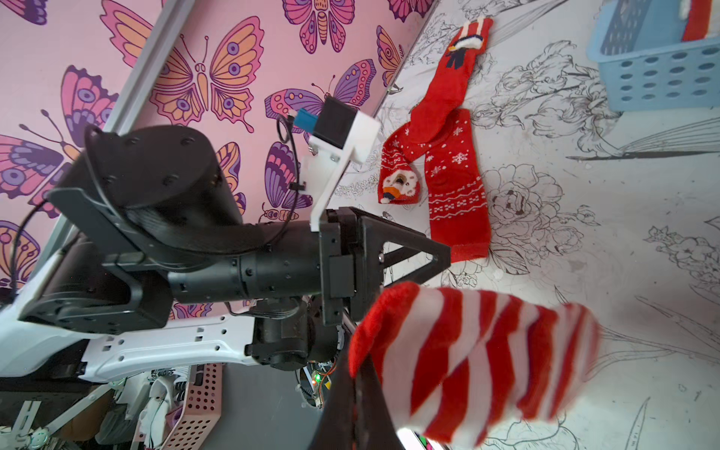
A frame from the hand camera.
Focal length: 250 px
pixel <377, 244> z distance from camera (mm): 174
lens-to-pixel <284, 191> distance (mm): 632
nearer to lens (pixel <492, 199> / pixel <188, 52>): pixel <492, 199>
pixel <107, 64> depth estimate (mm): 400
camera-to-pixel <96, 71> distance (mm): 396
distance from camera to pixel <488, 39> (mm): 440
